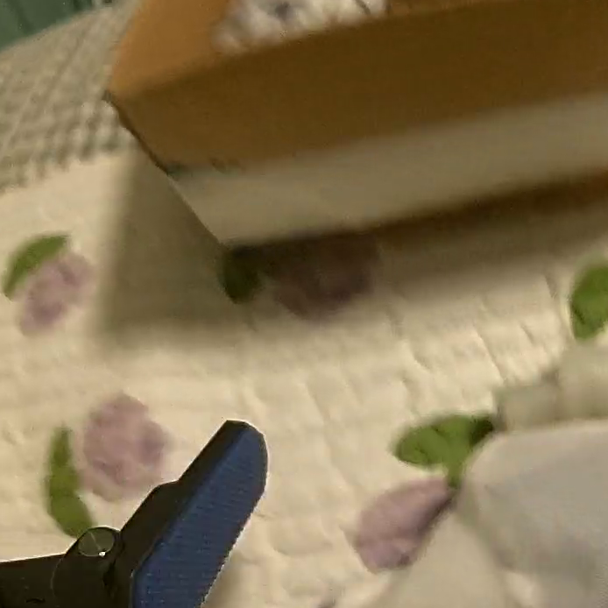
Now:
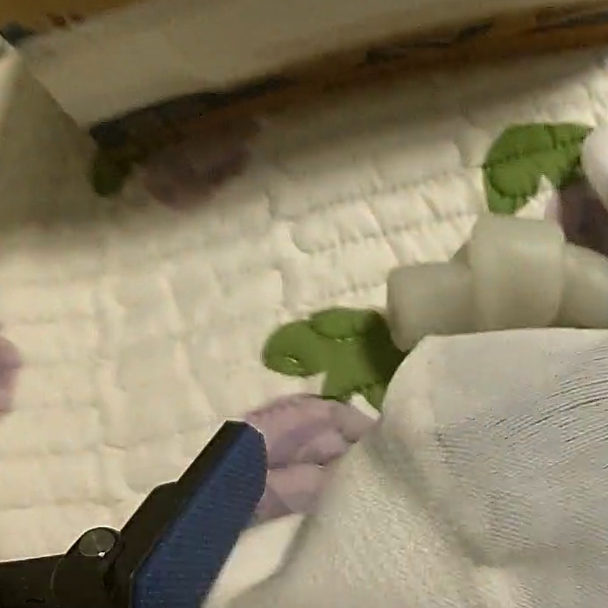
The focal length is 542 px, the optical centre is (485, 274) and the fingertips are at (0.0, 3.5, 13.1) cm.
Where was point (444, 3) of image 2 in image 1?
[541, 166]
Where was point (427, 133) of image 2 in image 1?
[522, 268]
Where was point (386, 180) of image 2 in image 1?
[491, 308]
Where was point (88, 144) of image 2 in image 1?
[219, 251]
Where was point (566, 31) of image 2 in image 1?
out of view
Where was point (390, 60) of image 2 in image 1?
[493, 205]
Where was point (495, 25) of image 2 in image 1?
[580, 179]
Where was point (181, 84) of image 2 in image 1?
[322, 222]
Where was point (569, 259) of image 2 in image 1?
out of view
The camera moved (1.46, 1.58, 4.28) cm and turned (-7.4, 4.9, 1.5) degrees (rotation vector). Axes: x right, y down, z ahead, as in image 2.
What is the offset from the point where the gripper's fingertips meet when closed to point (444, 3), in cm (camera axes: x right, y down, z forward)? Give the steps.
In image 1: (541, 166)
Lens distortion: too large to triangulate
Depth by eye: about 14.6 cm
Right of the camera: about -1.2 cm
Down from the camera: about -8.0 cm
Offset = (right, down, depth) - fingertips = (-1.2, -8.0, 14.6) - (0.0, 3.5, 13.1) = (-1.2, -11.5, 1.5) cm
If I closed now, would that point be between the fingertips? no
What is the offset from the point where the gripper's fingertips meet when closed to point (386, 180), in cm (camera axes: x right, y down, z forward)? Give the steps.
In image 1: (491, 308)
Lens distortion: small
Without the rotation = (491, 308) rotated by (7.4, -4.9, -1.5) degrees = (444, 238)
Disparity in x = 444 - 386 = 58 px
Pixels from centre = 444 - 485 = -41 px
Depth = (focal length * move right - pixels from centre * move ahead) / disparity = (542 * 1.46 - (-41) * 4.28) / 58 = (791.32 - (-175.48)) / 58 = 966.8 / 58 = 16.7 cm
Right of the camera = (x - centre x) * depth / focal length = (386 - 485) * 16.7 / 542 = -3.1 cm
Down from the camera = (y - centre y) * depth / focal length = (180 - 274) * 16.7 / 542 = -2.9 cm
Offset = (right, down, depth) - fingertips = (-3.1, -2.9, 16.7) - (0.0, 3.5, 13.1) = (-3.1, -6.4, 3.6) cm
If I closed now, would that point be between the fingertips? no
